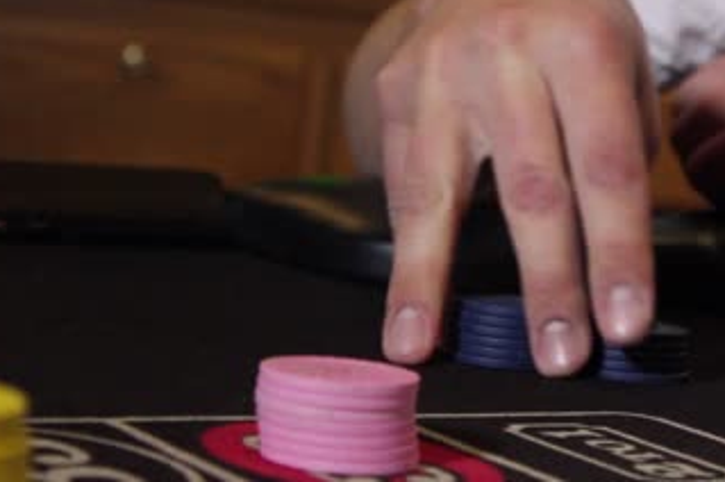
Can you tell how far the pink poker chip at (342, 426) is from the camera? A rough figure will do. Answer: Roughly 741mm.
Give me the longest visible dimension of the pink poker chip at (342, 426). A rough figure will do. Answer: 42mm, roughly.
